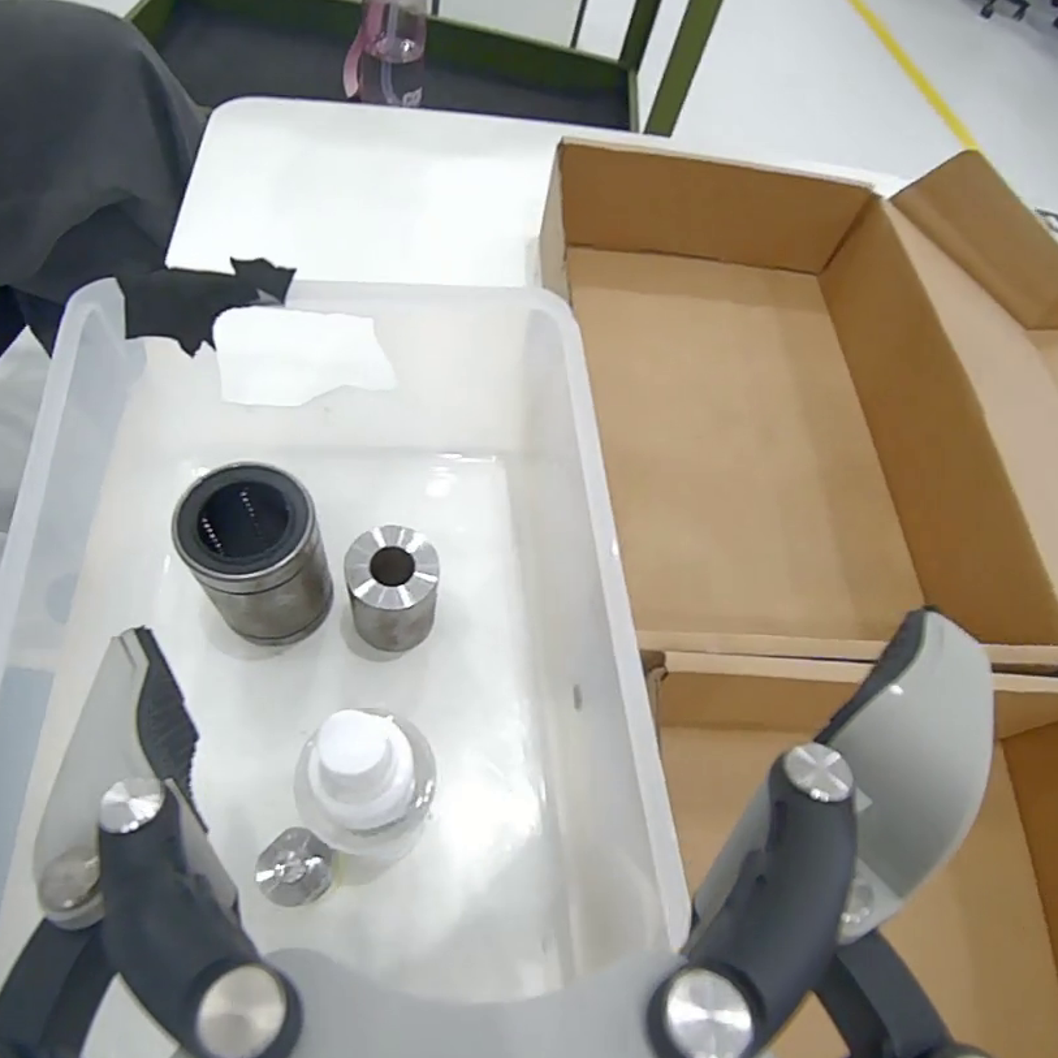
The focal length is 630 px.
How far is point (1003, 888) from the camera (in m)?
0.28
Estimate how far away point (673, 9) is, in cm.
199.6
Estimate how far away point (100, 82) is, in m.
0.40
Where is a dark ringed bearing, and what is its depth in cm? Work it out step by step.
Pixel: (249, 566)
Edge pixels: (204, 590), (315, 515)
Apparent size = √((315 - 204)² + (590 - 515)²) = 134 px
Physical size ≈ 4.8 cm
Depth = focal length × physical size / apparent size = 630 × 4.8 / 134 = 22.6 cm
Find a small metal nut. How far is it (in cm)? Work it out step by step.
Pixel: (293, 869)
Edge pixels: (270, 845), (321, 895)
Apparent size = √((321 - 270)² + (895 - 845)²) = 71 px
Physical size ≈ 2.5 cm
Depth = focal length × physical size / apparent size = 630 × 2.5 / 71 = 22.2 cm
